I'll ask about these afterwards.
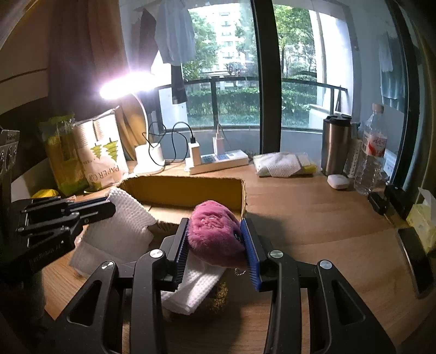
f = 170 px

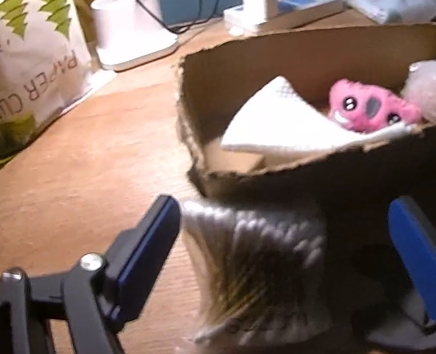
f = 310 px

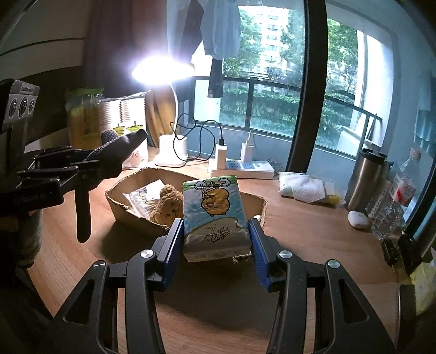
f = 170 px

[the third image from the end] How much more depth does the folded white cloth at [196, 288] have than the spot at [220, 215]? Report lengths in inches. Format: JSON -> {"estimate_in": 1.4}
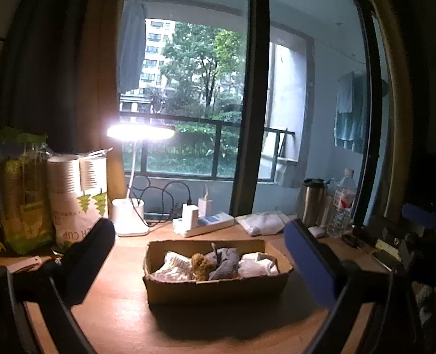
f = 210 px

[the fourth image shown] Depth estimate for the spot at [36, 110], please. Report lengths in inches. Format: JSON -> {"estimate_in": 14.5}
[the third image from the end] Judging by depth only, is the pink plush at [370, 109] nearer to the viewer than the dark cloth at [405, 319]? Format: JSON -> {"estimate": false}
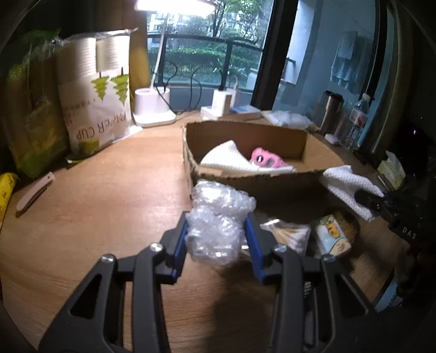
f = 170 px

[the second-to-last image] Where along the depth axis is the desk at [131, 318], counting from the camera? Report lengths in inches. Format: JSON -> {"estimate_in": 10.1}
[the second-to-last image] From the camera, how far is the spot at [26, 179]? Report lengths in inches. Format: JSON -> {"estimate_in": 11.1}
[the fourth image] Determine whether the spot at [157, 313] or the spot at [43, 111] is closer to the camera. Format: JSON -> {"estimate": "spot at [157, 313]"}
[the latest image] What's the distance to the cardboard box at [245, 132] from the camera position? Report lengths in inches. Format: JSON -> {"estimate_in": 11.1}
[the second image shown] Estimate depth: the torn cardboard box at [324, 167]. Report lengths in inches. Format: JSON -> {"estimate_in": 5.4}
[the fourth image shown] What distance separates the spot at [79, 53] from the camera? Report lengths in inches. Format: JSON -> {"estimate_in": 15.0}
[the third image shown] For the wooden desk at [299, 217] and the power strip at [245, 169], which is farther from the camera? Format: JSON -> {"estimate": "power strip"}
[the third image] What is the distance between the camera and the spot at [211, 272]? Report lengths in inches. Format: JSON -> {"estimate_in": 8.6}
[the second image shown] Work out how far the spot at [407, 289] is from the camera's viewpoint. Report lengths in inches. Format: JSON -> {"estimate_in": 5.7}
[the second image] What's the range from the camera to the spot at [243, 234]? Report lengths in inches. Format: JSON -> {"estimate_in": 5.0}
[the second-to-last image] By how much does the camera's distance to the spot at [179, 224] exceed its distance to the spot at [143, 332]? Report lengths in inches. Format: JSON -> {"estimate_in": 13.9}
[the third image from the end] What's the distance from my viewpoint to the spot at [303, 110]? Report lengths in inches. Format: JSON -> {"estimate_in": 17.7}
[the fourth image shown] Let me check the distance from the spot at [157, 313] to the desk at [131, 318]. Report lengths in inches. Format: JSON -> {"estimate_in": 1.8}
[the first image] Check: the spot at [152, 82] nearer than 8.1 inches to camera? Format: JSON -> {"estimate": false}
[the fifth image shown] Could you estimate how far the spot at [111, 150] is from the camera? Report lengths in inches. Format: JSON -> {"estimate_in": 10.4}
